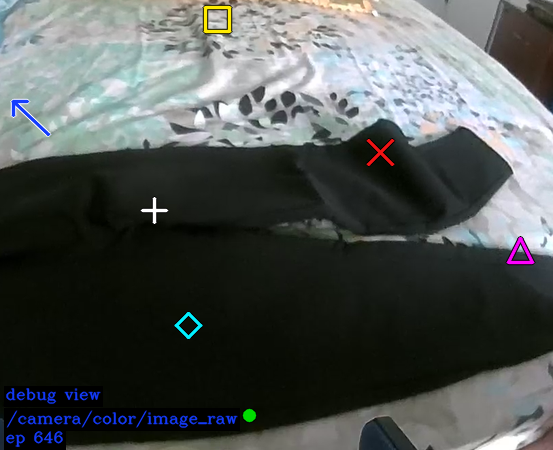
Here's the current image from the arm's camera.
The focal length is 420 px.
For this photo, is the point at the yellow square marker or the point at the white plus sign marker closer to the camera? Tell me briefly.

The point at the white plus sign marker is in front.

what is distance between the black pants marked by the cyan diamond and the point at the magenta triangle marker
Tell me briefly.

Best guess: 46.8 cm.

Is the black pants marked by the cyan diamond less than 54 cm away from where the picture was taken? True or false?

true

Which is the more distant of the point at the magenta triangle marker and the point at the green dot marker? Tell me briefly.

The point at the magenta triangle marker is the farther one.

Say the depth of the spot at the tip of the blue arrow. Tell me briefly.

62.5 cm or so.

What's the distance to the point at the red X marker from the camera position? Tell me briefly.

About 56.3 cm.

